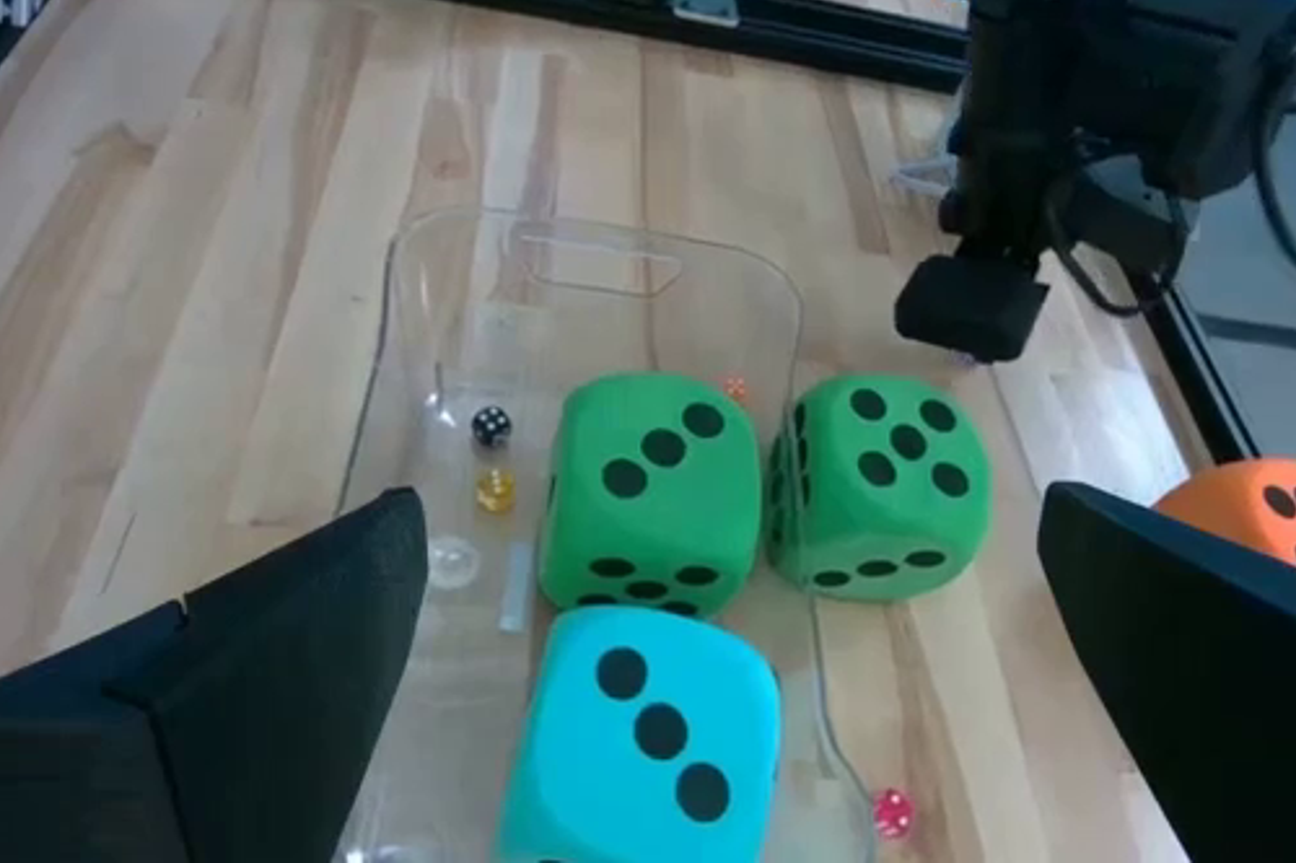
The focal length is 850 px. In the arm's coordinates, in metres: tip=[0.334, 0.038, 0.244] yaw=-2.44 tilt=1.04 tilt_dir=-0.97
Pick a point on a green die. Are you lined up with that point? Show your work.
Green die: pixel (657, 491)
Spot straight below the gripper: (609, 826)
Offset right in the picture: about 0.011 m
Offset up in the picture: about 0.112 m
Picture right, in the arm's axes = (cos(yaw), sin(yaw)) = (cos(-2.44), sin(-2.44)) = (-0.764, -0.645)
Picture up, in the arm's axes = (-sin(yaw), cos(yaw)) = (0.645, -0.764)
Move = offset right * picture right + offset up * picture up = 0.011 * (-0.764, -0.645) + 0.112 * (0.645, -0.764) = (0.064, -0.093) m
Goal = tip + move = (0.334, 0.038) + (0.064, -0.093) = (0.398, -0.055) m
Distance to move = sqrt(0.064^2 + (-0.093)^2) = 0.113 m
Lined up (within 0.02 m)? 0.113 >= 0.02, so no
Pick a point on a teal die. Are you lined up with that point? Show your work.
Teal die: pixel (649, 745)
Spot straight below the gripper: (609, 826)
Offset right in the picture: about 0.011 m
Offset up in the picture: about 0.024 m
Picture right, in the arm's axes = (cos(yaw), sin(yaw)) = (cos(-2.44), sin(-2.44)) = (-0.764, -0.645)
Picture up, in the arm's axes = (-sin(yaw), cos(yaw)) = (0.645, -0.764)
Move = offset right * picture right + offset up * picture up = 0.011 * (-0.764, -0.645) + 0.024 * (0.645, -0.764) = (0.007, -0.025) m
Goal = tip + move = (0.334, 0.038) + (0.007, -0.025) = (0.341, 0.013) m
Distance to move = sqrt(0.007^2 + (-0.025)^2) = 0.026 m
Lined up (within 0.02 m)? 0.026 >= 0.02, so no
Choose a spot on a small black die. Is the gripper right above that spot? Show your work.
Small black die: pixel (493, 426)
Spot straight below the gripper: (609, 826)
Offset right in the picture: about -0.057 m
Offset up in the picture: about 0.179 m
Picture right, in the arm's axes = (cos(yaw), sin(yaw)) = (cos(-2.44), sin(-2.44)) = (-0.764, -0.645)
Picture up, in the arm's axes = (-sin(yaw), cos(yaw)) = (0.645, -0.764)
Move = offset right * picture right + offset up * picture up = -0.057 * (-0.764, -0.645) + 0.179 * (0.645, -0.764) = (0.159, -0.100) m
Goal = tip + move = (0.334, 0.038) + (0.159, -0.100) = (0.493, -0.062) m
Distance to move = sqrt(0.159^2 + (-0.100)^2) = 0.188 m
Lined up (within 0.02 m)? 0.188 >= 0.02, so no
